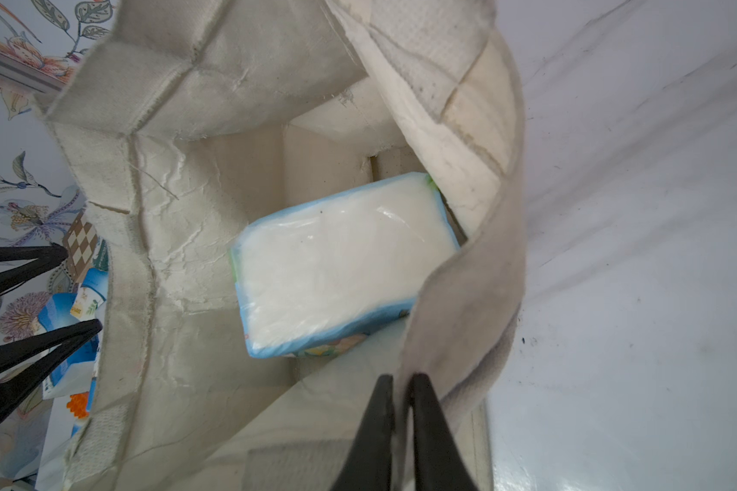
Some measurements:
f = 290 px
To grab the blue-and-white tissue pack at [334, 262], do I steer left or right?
Left.
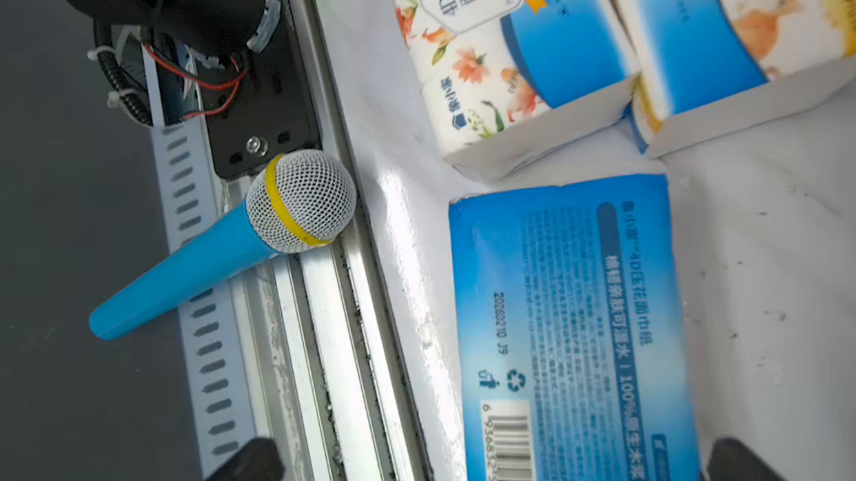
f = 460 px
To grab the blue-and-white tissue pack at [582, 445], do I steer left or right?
Right.
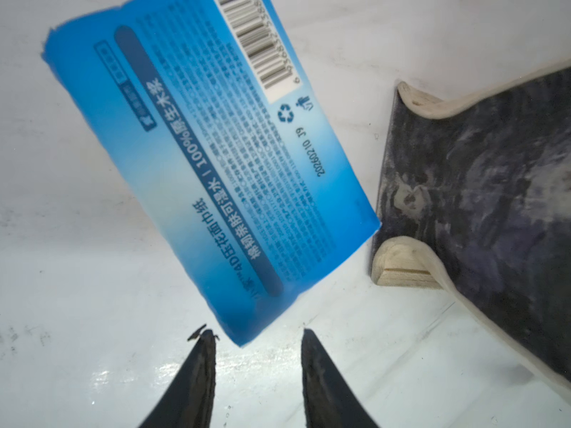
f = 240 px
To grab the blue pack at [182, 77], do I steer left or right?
Left.
